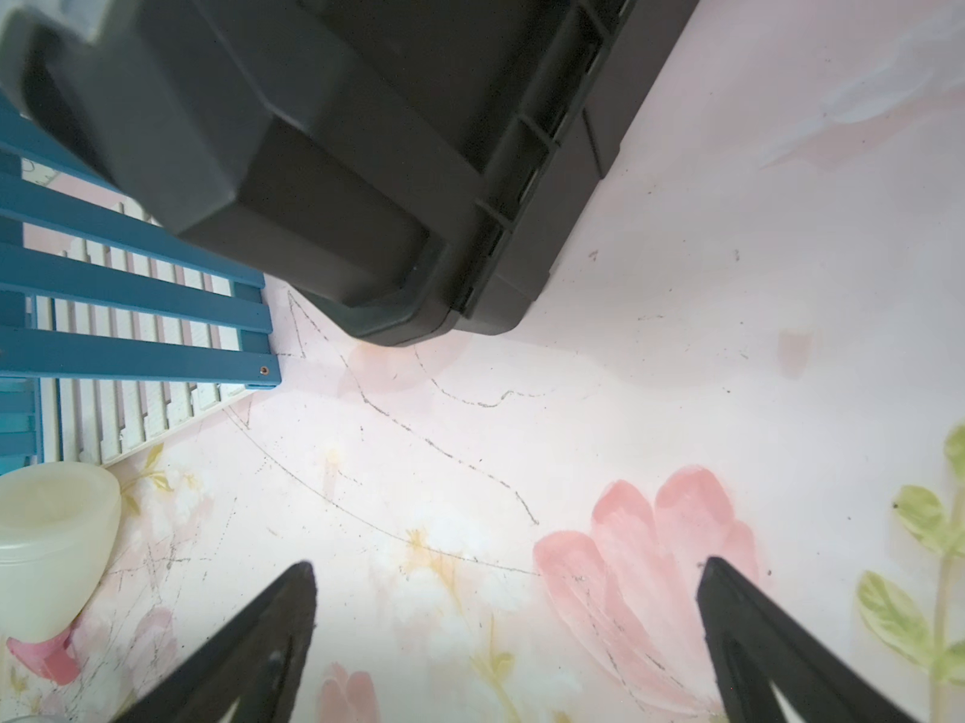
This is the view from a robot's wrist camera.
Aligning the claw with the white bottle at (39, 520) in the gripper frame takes 33.3 cm left and 14.2 cm down.
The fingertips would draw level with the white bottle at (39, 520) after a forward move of 14.3 cm.
